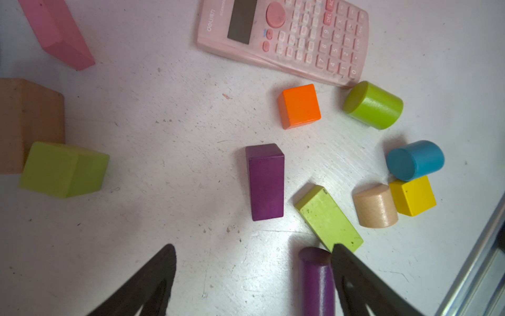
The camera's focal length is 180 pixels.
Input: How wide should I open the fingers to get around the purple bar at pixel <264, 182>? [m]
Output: Approx. 0.03 m.
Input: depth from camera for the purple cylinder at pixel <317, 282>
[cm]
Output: Approx. 14 cm.
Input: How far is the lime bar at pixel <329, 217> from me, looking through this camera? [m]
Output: Approx. 0.15 m.
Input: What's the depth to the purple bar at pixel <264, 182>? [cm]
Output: Approx. 15 cm.
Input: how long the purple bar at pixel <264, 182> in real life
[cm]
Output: Approx. 6 cm.
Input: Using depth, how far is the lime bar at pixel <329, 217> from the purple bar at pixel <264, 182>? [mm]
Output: Approx. 64 mm.
